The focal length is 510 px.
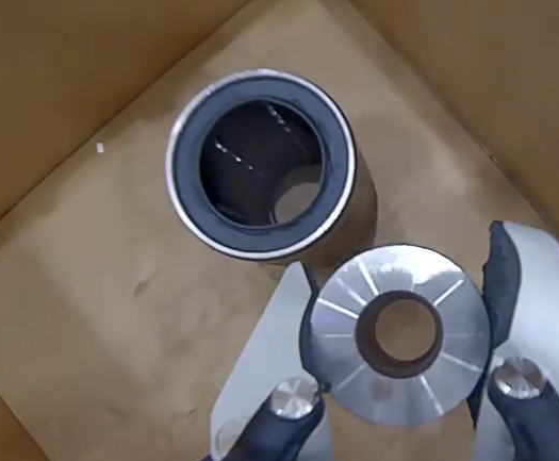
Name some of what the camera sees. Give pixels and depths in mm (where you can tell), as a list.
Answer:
- silver metal cylinder (393, 348)
- box floor (72, 279): 231 mm
- dark hollow cylinder (257, 177): 175 mm

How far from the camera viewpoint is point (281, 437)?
8.4cm

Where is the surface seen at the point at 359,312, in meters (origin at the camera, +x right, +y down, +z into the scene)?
(0.016, 0.017, 0.106)

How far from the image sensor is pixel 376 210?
0.652ft

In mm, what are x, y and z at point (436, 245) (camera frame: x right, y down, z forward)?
(59, 5, 191)

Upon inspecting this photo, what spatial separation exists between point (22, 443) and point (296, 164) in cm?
15.6

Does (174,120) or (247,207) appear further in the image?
(174,120)

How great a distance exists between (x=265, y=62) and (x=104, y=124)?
70 millimetres

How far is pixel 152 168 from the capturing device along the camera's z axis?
0.227m

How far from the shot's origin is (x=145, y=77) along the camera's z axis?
0.735ft

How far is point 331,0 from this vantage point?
214 mm

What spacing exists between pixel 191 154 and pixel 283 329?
2.46 inches

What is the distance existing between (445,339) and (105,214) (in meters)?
0.170

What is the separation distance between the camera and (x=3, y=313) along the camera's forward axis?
0.778ft

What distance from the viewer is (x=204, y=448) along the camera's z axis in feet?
0.683

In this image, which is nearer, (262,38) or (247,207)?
(247,207)

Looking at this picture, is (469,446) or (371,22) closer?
(469,446)

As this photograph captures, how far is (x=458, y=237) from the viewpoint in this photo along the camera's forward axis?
0.189 metres
